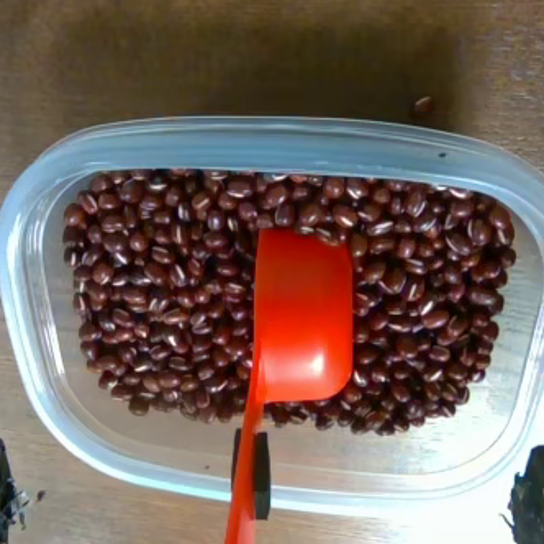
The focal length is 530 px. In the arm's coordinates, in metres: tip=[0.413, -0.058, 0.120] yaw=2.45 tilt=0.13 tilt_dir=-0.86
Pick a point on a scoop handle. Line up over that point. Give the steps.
Scoop handle: pixel (244, 487)
Spot straight below the gripper: (300, 311)
Gap right in the picture ~ -0.007 m
Gap up in the picture ~ -0.016 m
Picture right, in the arm's axes = (cos(yaw), sin(yaw)) = (cos(2.45), sin(2.45)) = (-0.770, 0.638)
Picture up, in the arm's axes = (-sin(yaw), cos(yaw)) = (-0.638, -0.770)
Move = gap right * picture right + gap up * picture up = -0.007 * (-0.770, 0.638) + (-0.016) * (-0.638, -0.770) = (0.016, 0.008) m
Target = tip + move = (0.413, -0.058) + (0.016, 0.008) = (0.429, -0.050) m
Distance to move = sqrt(0.016**2 + 0.008**2) = 0.018 m
Lined up before the move (within 0.02 m)? 0.018 < 0.02, so yes
